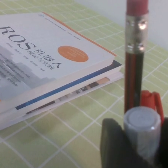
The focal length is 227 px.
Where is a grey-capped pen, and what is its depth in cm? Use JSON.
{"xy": [143, 126], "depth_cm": 9.2}
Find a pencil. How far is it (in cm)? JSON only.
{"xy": [135, 56], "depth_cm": 9.1}
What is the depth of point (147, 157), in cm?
9.7
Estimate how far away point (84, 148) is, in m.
0.261
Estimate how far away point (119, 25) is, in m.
0.702
